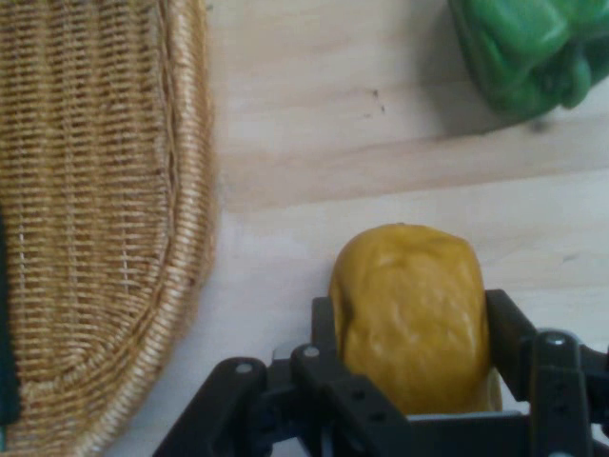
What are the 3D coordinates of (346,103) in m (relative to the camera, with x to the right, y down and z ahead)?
(0.019, -0.058, 0.269)

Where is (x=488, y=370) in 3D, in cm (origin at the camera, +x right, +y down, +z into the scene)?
(5.2, 4.1, 16.6)

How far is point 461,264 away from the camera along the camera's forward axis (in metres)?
0.177

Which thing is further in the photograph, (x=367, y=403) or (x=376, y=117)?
(x=376, y=117)

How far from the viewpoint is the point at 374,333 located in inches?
6.54

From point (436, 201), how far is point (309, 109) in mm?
74

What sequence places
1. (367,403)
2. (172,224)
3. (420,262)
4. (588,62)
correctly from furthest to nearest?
(172,224) → (588,62) → (420,262) → (367,403)

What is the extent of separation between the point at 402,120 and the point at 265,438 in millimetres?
170

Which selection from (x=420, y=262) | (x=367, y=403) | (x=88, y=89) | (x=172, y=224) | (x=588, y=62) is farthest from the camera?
(x=88, y=89)

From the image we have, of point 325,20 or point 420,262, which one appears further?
point 325,20

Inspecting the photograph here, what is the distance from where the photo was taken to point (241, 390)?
0.124 m

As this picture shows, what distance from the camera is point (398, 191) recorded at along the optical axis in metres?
0.259

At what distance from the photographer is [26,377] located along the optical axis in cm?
27.8

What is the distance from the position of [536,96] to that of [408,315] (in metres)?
0.113

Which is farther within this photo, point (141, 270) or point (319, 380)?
point (141, 270)

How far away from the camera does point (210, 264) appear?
27.1cm

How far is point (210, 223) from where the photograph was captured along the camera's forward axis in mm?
267

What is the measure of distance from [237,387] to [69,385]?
0.588 feet

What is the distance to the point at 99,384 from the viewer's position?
264mm

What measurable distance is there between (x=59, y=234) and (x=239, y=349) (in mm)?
108

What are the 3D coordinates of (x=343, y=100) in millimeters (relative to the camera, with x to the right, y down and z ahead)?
(18, -60, 269)

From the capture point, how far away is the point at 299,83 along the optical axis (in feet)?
0.906
